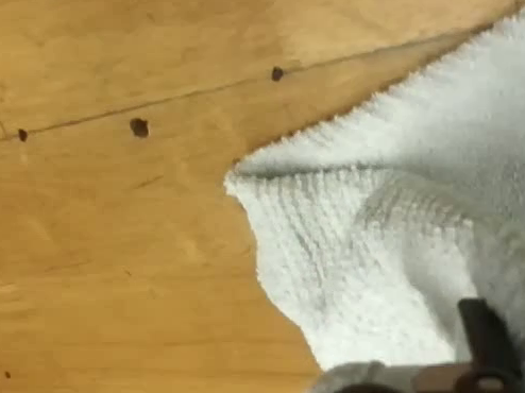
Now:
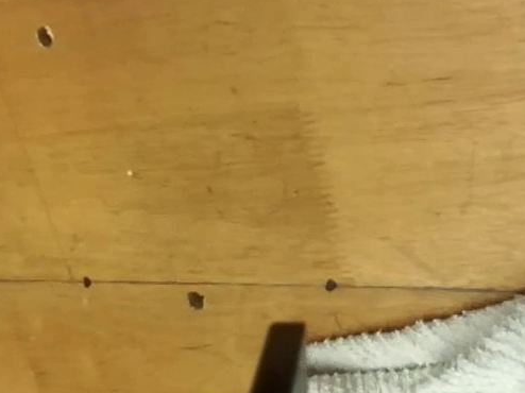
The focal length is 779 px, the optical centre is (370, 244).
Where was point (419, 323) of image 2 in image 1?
[375, 94]
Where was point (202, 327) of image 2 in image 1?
[151, 157]
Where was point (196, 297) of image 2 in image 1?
[139, 124]
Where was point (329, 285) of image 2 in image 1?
[276, 73]
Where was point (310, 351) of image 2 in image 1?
[267, 152]
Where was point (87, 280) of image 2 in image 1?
[22, 133]
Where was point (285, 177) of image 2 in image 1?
out of view
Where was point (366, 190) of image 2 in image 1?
out of view
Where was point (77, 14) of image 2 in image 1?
out of view
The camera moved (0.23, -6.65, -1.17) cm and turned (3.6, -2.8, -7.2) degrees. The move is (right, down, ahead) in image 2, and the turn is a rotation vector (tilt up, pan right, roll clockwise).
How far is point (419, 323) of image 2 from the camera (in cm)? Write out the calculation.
Same point in image 1: (375, 94)
Lens distortion: small
With the camera's turn undone = (375, 94) rotated by (-3.6, 2.8, 7.2) degrees = (428, 148)
Disparity in y = 148 - 323 = -175 px
Pixels from centre = 148 - 244 = -96 px
Depth = (focal length * move down - pixels from centre * move ahead) / disparity = (779 * (-6.65) - (-96) * (-1.17)) / (-175) = (-5180.35 - 112.32) / (-175) = -5292.67 / (-175) = 30.2 cm
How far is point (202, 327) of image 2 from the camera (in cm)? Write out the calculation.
Same point in image 1: (151, 157)
Lens distortion: small
With the camera's turn undone = (151, 157) rotated by (-3.6, 2.8, 7.2) degrees = (202, 183)
Disparity in y = 183 - 327 = -144 px
Pixels from centre = 183 - 244 = -61 px
Depth = (focal length * move down - pixels from centre * move ahead) / disparity = (779 * (-6.65) - (-61) * (-1.17)) / (-144) = (-5180.35 - 71.37) / (-144) = -5251.72 / (-144) = 36.5 cm
